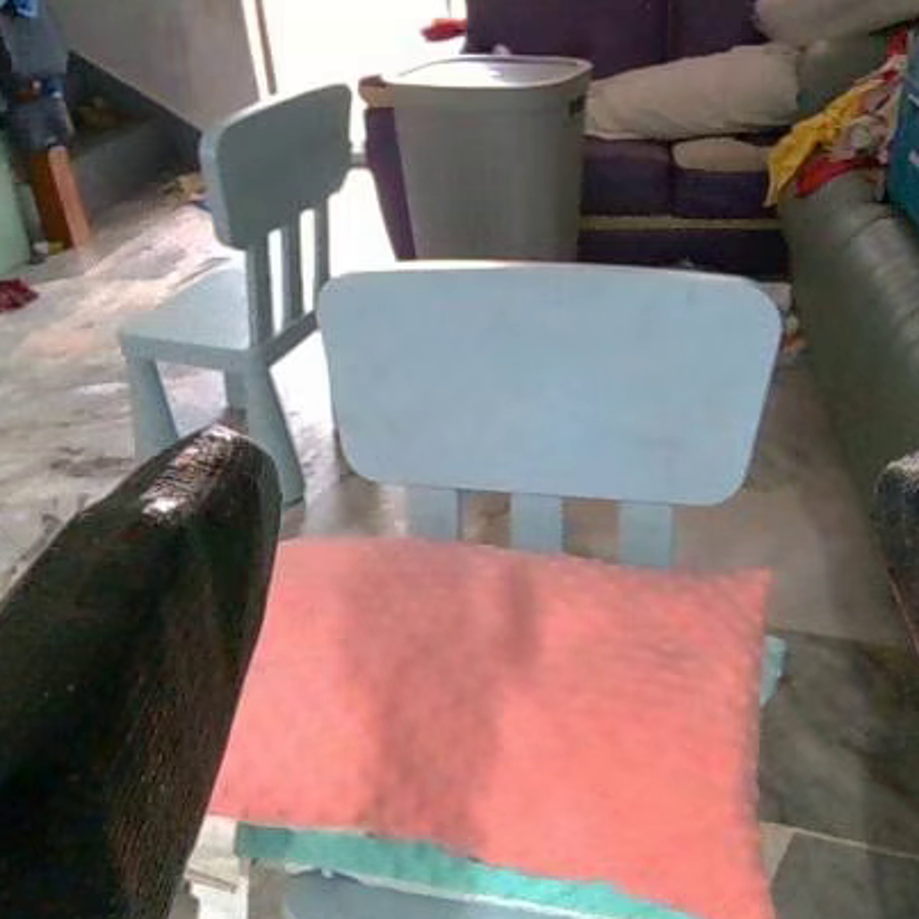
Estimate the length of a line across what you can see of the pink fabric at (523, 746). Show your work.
Physical size ≈ 22.0 cm
Edge pixels: (495, 863), (570, 557)
Size in pixels = √((570 - 495)² + (863 - 557)²) = 315 px
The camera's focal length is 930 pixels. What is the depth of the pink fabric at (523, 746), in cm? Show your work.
Depth = focal length × physical size / size in pixels = 930 × 22.0 / 315 = 65.0 cm
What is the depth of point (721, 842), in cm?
55.6
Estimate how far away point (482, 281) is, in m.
0.73
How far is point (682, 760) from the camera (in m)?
0.58
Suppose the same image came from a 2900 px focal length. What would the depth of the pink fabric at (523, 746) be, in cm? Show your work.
Depth = focal length × physical size / size in pixels = 2900 × 22.0 / 315 = 202.5 cm
